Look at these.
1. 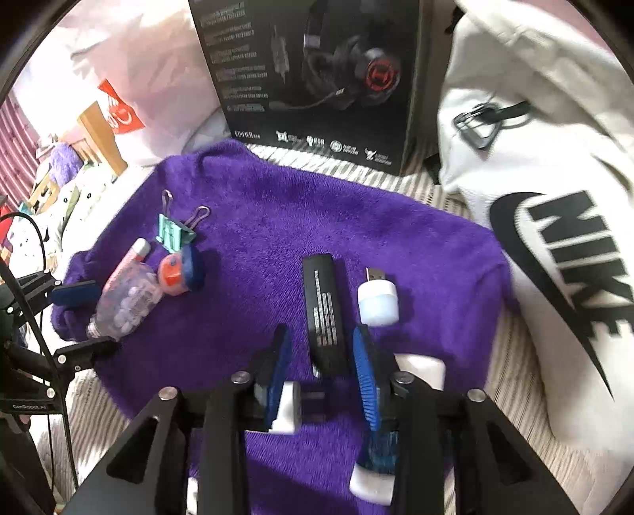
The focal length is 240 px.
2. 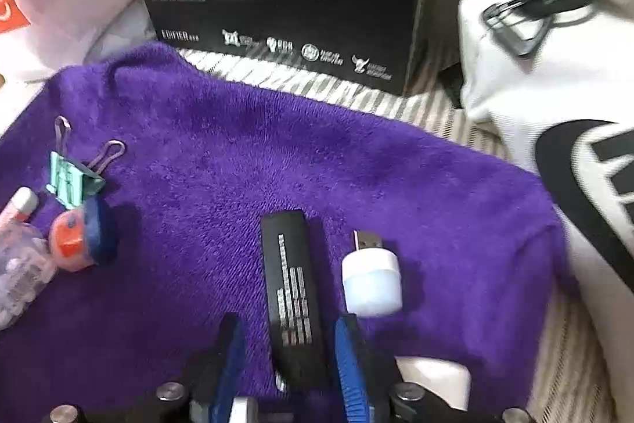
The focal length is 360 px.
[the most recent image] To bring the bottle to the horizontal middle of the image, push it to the right.
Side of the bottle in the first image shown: left.
